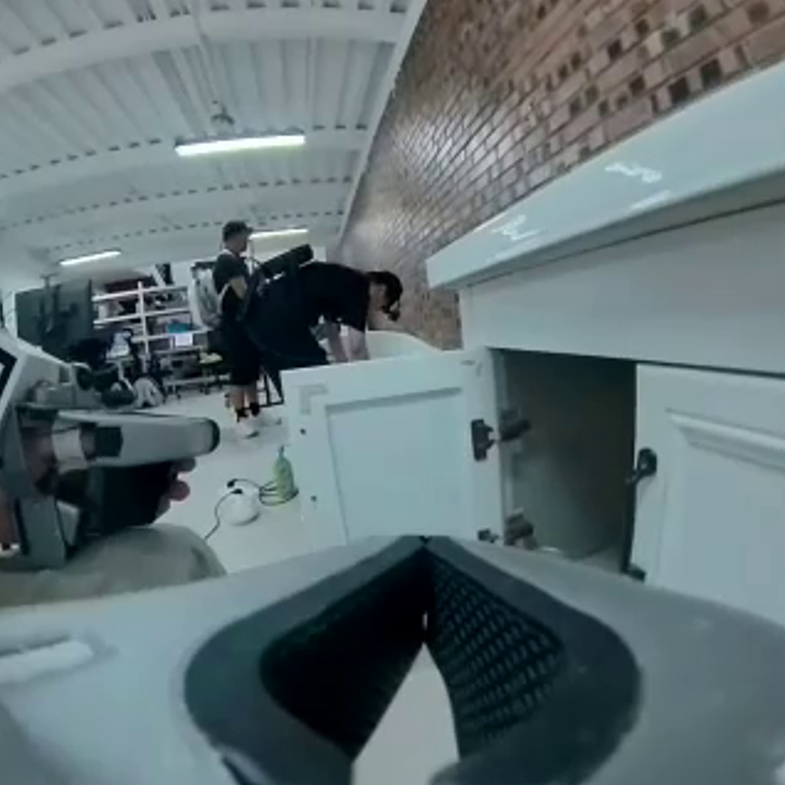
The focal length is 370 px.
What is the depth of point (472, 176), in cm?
147.1
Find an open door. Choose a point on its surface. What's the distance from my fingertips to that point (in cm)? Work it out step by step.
Where the fingertips would meet: at (405, 523), depth ≈ 10.7 cm
Open door: at (388, 445), depth ≈ 50.3 cm
Forward = object depth - fingertip depth = 50.3 - 10.7 = 39.6 cm
Right of the fingertips ≈ -4.7 cm
Down from the fingertips ≈ 8.3 cm
Straight-line distance = √(forward² + right² + down²) = √(39.6² + (-4.7)² + 8.3²) = 40.7 cm
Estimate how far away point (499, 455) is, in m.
0.544
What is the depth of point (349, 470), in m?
0.491
